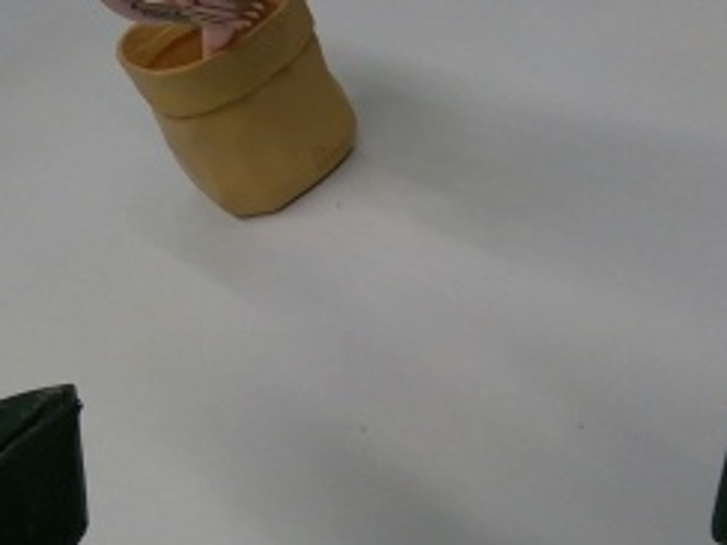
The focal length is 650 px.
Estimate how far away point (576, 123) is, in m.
0.28
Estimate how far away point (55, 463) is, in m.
0.08
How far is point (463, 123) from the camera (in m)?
0.30
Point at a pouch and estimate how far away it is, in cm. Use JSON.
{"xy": [242, 105], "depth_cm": 25.1}
